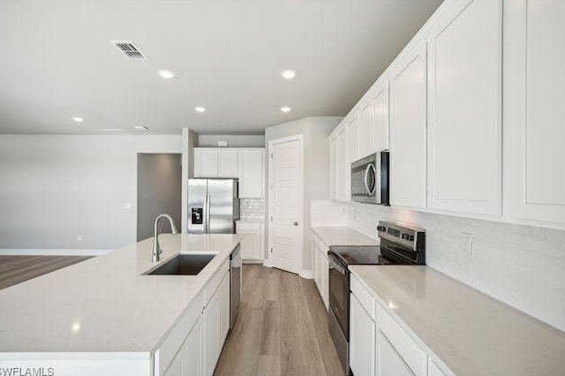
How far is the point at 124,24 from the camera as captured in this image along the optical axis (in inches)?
78.3

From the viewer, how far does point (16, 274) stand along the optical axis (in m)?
4.44

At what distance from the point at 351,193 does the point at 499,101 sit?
6.00 feet

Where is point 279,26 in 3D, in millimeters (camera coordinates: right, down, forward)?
(-25, -1241, 2024)

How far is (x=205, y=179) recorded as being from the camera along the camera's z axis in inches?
202

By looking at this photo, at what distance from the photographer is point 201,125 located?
509 centimetres

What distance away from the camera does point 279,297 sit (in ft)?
11.6

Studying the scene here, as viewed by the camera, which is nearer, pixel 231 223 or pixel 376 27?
pixel 376 27

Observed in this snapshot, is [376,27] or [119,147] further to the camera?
[119,147]

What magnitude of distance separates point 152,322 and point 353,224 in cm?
315

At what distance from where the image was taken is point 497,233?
4.32ft

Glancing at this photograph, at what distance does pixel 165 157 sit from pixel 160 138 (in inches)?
43.6

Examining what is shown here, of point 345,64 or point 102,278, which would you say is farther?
point 345,64

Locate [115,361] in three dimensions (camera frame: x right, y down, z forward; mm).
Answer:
(-570, 593, 886)

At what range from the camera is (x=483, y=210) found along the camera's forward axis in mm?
1018

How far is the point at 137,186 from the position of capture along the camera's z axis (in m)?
5.87

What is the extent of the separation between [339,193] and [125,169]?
4.96 m

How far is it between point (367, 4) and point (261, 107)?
92.9 inches

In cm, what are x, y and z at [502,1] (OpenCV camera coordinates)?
(78, -66, 94)

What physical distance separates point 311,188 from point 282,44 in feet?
8.22

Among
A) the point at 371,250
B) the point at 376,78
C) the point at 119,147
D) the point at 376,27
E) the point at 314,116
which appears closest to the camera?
the point at 376,27

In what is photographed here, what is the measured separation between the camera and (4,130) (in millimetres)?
5538

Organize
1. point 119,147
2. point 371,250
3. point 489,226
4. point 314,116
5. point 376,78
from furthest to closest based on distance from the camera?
point 119,147 > point 314,116 > point 376,78 > point 371,250 > point 489,226
